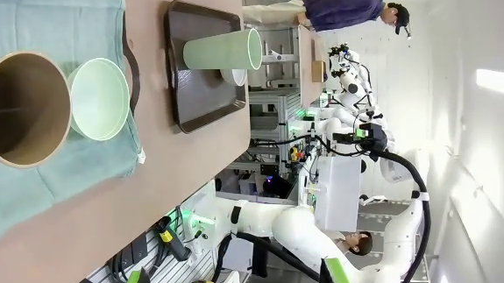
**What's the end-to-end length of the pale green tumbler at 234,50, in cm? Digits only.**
17.1

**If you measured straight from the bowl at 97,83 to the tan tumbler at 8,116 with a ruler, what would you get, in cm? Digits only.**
15.6

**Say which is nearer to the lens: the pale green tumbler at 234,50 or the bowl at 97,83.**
bowl

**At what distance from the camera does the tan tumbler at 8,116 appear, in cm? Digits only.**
28.3

